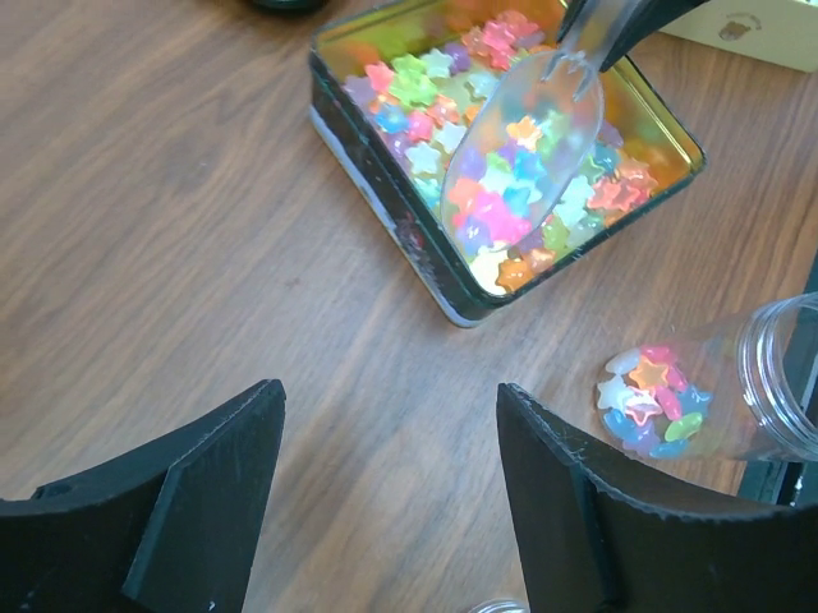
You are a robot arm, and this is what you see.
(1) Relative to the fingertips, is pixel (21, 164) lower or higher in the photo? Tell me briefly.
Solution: In the photo, pixel (21, 164) appears higher than the fingertips.
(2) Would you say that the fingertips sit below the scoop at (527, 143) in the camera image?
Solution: Yes.
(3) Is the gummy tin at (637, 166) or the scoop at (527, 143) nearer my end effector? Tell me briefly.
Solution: Pretty sure it's the scoop.
